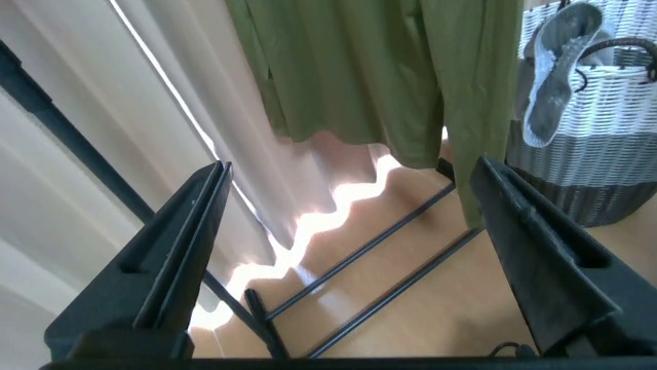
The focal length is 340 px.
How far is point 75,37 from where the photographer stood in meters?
0.495

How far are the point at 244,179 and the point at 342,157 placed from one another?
27.9cm

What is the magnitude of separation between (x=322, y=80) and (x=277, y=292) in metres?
0.595

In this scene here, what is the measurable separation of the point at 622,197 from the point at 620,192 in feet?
0.076

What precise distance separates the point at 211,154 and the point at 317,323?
499 millimetres

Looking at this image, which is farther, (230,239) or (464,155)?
(230,239)

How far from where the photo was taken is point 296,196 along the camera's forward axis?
2.954ft

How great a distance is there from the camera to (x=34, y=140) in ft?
1.744

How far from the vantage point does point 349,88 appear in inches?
24.34

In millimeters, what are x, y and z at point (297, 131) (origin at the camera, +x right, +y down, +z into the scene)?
(-63, -111, 714)

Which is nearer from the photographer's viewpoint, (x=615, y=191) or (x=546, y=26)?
(x=546, y=26)

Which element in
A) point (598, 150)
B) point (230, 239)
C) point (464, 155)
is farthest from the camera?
point (230, 239)

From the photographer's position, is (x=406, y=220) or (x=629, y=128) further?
(x=406, y=220)

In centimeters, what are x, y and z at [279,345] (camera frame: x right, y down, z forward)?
(-11.8, 40.9, 83.8)

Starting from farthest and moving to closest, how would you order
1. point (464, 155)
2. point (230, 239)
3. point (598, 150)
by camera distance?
point (230, 239) > point (598, 150) > point (464, 155)

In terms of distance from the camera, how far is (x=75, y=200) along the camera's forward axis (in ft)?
2.006

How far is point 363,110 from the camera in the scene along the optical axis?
650 mm

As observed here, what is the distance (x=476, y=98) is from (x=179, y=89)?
50.2 centimetres

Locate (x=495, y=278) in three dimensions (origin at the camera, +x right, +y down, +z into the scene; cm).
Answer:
(41.9, 23.6, 82.8)

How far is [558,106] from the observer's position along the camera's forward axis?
53.2 centimetres

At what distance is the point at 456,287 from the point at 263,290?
51.8cm

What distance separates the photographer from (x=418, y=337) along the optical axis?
786 mm

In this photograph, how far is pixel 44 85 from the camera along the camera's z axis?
0.506 meters
